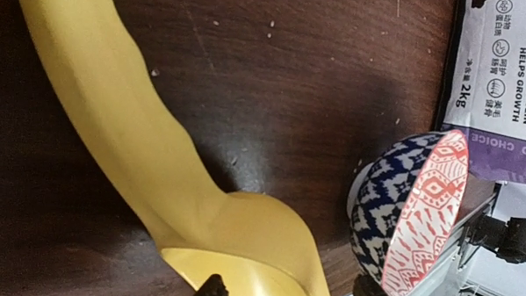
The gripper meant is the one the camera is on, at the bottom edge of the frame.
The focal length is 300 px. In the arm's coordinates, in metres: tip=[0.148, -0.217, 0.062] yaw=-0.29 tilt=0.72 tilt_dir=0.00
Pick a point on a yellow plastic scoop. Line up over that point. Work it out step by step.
Yellow plastic scoop: at (244, 237)
Going straight down, the gripper lands at: (283, 283)
Error right in the image ≈ -0.007 m
Error up in the image ≈ 0.016 m
Image right, in the arm's axes = (cos(yaw), sin(yaw)) = (cos(-0.29), sin(-0.29)) = (0.958, -0.286)
Image up, in the arm's axes = (-sin(yaw), cos(yaw)) = (0.286, 0.958)
Move = error right · image right + error up · image up = -0.007 · (0.958, -0.286) + 0.016 · (0.286, 0.958) = (-0.002, 0.017) m
Target = tip + move = (0.148, -0.217) + (-0.002, 0.017) = (0.146, -0.200) m
Length of the move = √((-0.002)² + 0.017²) = 0.017 m
Lined up to begin with (within 0.02 m)? 0.017 < 0.02, so yes
